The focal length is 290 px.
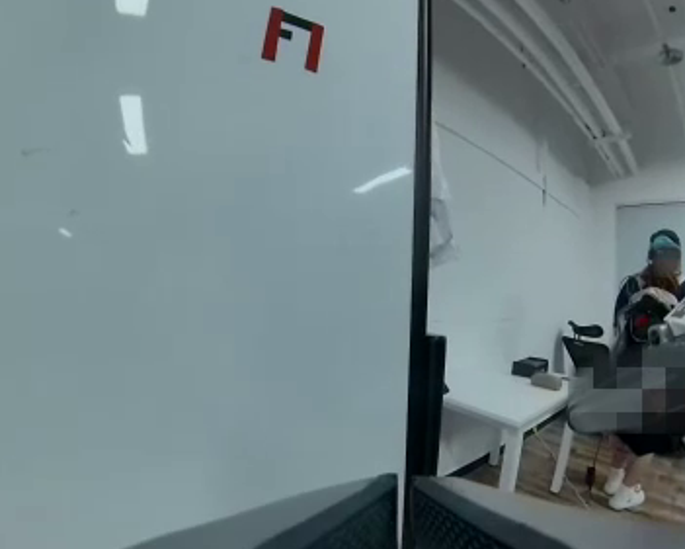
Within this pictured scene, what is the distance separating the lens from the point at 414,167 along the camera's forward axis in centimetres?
27.7

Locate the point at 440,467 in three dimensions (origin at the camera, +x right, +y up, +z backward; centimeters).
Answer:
(56.1, -115.0, -144.3)

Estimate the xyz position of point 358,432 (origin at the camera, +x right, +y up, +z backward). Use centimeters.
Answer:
(1.1, -13.7, -23.2)

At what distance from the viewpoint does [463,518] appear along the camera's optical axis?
0.197 feet

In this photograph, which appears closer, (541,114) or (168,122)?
(168,122)

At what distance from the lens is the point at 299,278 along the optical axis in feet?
0.711

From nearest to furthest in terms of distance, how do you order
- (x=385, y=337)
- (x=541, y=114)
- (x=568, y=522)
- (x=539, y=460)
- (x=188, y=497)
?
(x=568, y=522) < (x=188, y=497) < (x=385, y=337) < (x=539, y=460) < (x=541, y=114)

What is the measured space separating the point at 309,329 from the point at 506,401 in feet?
4.050

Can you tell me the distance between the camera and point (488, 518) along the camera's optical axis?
57 millimetres

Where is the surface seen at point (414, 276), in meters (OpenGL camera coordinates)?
(0.067, -0.001, -0.271)

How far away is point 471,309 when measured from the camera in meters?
1.616

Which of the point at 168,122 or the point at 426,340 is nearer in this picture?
the point at 168,122

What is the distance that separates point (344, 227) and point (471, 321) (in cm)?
160.0

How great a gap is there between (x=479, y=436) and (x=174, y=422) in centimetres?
201.1

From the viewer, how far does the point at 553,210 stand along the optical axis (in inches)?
85.23

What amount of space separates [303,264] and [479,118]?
205.3cm

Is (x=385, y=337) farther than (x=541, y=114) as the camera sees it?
No

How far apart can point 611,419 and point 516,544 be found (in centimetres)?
22.5

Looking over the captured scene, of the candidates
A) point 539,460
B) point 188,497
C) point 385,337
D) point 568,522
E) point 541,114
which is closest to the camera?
point 568,522

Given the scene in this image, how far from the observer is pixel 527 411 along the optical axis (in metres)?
0.952

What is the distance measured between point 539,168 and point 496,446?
224.7 centimetres

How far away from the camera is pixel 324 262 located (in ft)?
0.744

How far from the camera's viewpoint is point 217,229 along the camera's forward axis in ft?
0.627
